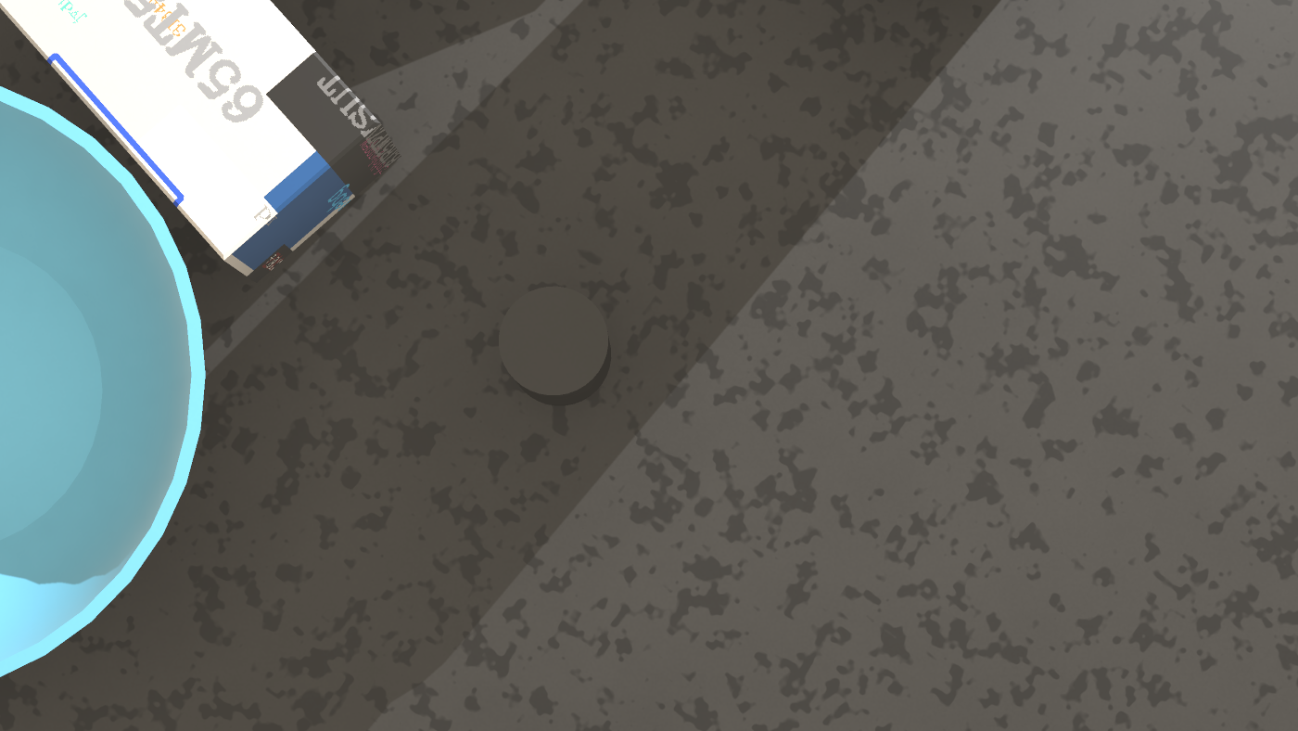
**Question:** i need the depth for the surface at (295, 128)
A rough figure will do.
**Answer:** About 452 millimetres.

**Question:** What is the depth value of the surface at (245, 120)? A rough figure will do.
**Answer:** About 452 millimetres.

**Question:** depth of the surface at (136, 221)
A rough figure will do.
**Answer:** About 455 millimetres.

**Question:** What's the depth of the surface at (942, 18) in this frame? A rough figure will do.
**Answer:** About 493 millimetres.

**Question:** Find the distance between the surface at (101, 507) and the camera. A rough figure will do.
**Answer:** About 470 millimetres.

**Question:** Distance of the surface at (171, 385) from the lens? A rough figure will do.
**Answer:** About 461 millimetres.

